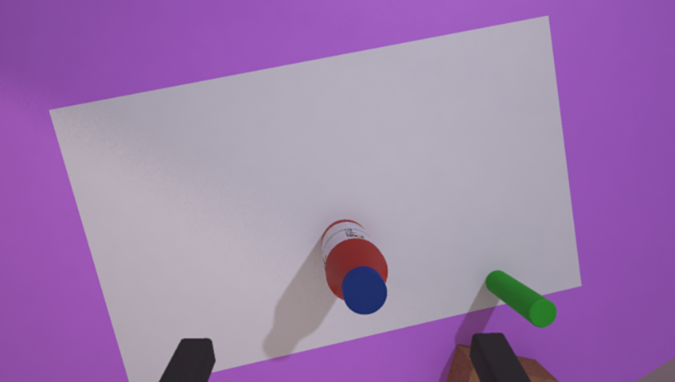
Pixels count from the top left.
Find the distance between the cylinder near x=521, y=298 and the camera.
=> Roughly 33.7 centimeters
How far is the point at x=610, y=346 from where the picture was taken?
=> Roughly 42.4 centimeters
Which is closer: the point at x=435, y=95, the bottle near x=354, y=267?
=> The bottle near x=354, y=267
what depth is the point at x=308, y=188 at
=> Roughly 37.5 centimeters
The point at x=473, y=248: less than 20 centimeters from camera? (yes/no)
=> No
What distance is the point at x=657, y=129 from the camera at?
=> Roughly 39.9 centimeters
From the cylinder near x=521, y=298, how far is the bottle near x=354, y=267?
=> Roughly 17.9 centimeters
